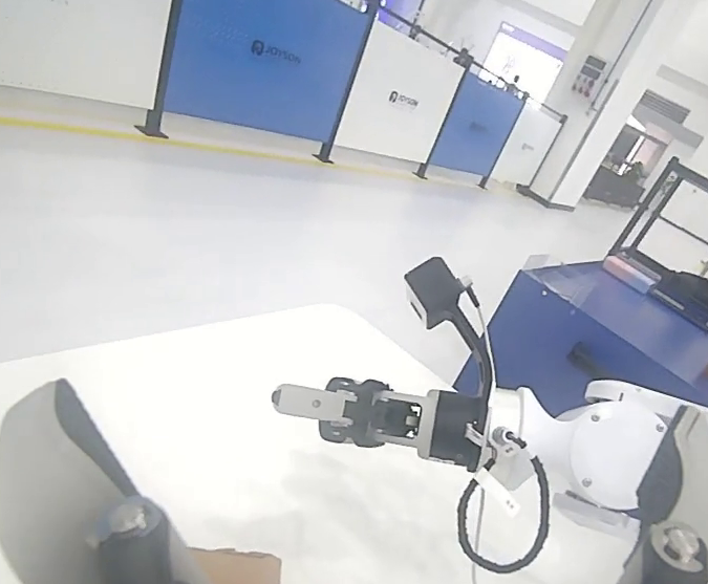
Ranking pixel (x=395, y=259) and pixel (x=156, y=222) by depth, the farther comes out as pixel (x=395, y=259).
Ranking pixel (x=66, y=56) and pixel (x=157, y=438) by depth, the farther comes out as pixel (x=66, y=56).
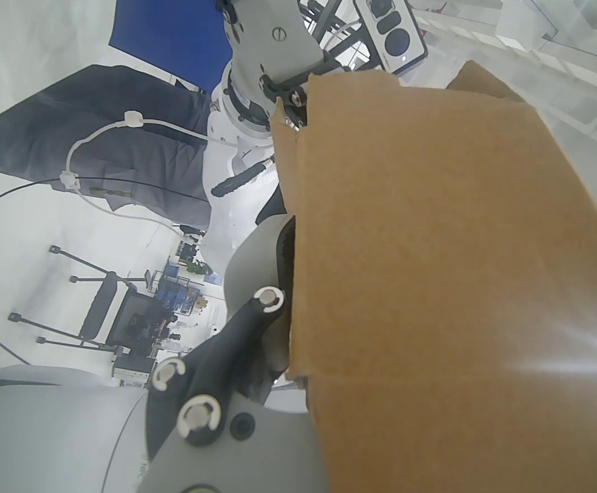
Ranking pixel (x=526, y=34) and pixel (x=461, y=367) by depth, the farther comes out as pixel (x=526, y=34).
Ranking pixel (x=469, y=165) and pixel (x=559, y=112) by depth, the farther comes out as pixel (x=559, y=112).
